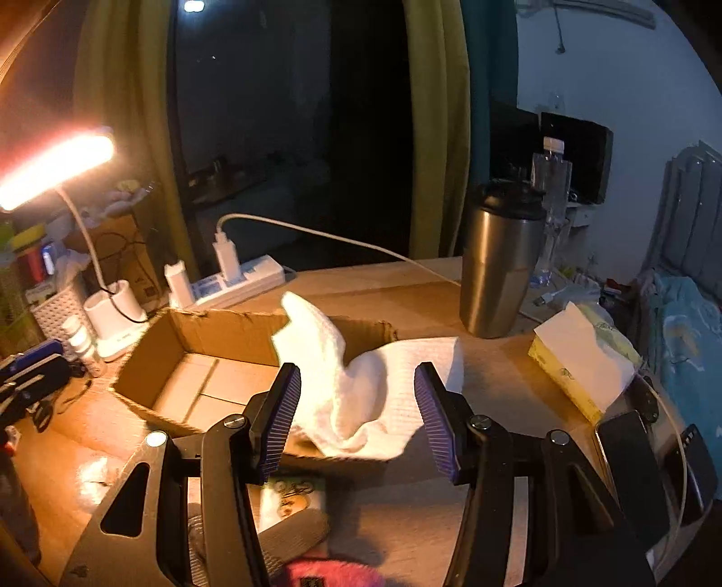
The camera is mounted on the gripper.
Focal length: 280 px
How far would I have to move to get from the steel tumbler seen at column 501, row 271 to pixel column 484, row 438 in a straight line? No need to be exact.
9 inches.
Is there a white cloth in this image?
Yes.
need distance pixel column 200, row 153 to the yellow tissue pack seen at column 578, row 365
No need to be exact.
31 inches.
